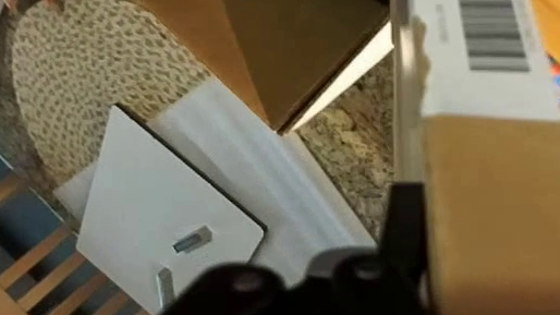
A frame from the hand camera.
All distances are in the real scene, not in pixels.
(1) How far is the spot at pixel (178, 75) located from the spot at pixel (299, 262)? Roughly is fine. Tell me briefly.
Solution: 8in
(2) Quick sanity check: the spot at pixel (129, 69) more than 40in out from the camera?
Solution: No.
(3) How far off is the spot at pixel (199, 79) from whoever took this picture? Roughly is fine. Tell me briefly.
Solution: Looks like 28in.
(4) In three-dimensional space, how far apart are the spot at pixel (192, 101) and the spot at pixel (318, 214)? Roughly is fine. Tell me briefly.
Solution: Close to 6in.
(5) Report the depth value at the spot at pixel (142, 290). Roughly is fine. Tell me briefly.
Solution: 39in.
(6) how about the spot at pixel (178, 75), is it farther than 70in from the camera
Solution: No.
